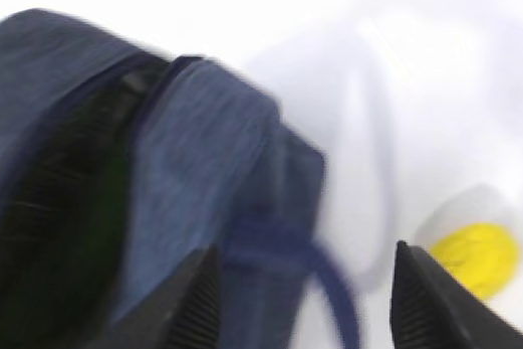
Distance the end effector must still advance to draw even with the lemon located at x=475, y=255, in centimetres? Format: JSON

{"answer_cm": 15.8}

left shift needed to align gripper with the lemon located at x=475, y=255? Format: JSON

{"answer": false}

